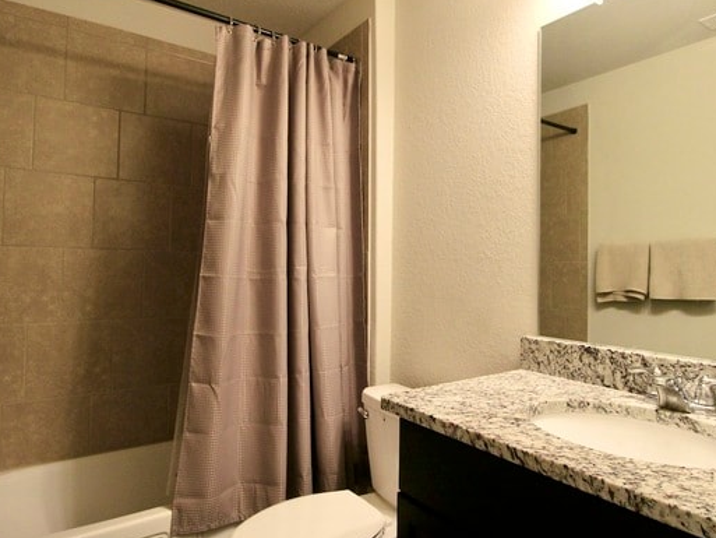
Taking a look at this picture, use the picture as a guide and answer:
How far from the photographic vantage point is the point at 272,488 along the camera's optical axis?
1.60m

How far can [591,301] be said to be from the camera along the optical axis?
4.12 ft

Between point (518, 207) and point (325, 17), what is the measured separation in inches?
58.6

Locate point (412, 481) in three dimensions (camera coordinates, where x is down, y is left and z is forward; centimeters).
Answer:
(44, -11, 93)

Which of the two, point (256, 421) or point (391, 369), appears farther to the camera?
point (391, 369)

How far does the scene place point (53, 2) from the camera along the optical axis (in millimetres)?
1932

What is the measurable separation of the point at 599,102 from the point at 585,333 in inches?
25.7

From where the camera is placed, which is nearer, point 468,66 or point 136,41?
point 468,66

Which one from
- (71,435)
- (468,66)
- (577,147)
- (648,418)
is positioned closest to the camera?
(648,418)

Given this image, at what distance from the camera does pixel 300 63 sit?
1.77m

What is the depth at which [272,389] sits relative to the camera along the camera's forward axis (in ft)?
5.33

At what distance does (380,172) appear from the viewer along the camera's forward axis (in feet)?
6.26

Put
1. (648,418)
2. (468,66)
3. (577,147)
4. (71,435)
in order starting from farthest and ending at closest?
(71,435), (468,66), (577,147), (648,418)

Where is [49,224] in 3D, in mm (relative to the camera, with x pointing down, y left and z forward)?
(-185, 1283, 1908)

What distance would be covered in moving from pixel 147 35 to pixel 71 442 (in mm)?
1841

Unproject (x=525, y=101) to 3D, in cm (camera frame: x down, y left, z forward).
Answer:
(-53, -53, 142)

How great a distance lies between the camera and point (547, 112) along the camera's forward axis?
136 centimetres

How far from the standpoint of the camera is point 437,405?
36.7 inches

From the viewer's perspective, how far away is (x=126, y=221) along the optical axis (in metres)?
2.06

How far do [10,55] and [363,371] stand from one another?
191 cm

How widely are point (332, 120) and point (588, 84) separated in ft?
3.18

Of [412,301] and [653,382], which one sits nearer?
[653,382]

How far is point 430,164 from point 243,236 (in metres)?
0.76
